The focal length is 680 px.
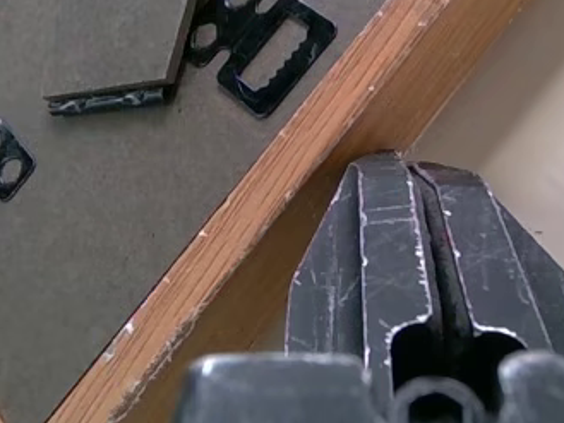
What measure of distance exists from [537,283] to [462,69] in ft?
0.172

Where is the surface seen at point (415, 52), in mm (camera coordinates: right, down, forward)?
(20, -24, 99)

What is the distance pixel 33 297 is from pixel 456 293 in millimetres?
87

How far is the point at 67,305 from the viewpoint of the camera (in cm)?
12.2

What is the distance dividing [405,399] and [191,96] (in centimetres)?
7.9

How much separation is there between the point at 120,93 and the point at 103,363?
5.0 cm

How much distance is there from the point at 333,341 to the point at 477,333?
0.013m

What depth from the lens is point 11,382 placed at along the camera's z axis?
123mm

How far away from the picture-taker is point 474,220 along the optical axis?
0.074 m

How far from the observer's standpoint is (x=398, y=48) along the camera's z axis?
98 millimetres

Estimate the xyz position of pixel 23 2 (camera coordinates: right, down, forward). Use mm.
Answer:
(-58, -48, 157)

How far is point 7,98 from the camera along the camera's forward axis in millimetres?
150

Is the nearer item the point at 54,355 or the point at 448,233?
the point at 448,233

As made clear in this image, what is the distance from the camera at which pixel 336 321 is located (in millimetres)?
65

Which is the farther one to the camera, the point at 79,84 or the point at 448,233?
the point at 79,84

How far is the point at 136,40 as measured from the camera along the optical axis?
12.8 centimetres

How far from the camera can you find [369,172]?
3.44 inches

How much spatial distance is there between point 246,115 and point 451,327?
0.061 meters

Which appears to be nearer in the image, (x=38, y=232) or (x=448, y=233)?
(x=448, y=233)

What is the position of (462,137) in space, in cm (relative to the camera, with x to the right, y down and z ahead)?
(3.4, -1.4, 12.5)

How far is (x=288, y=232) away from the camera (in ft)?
0.348
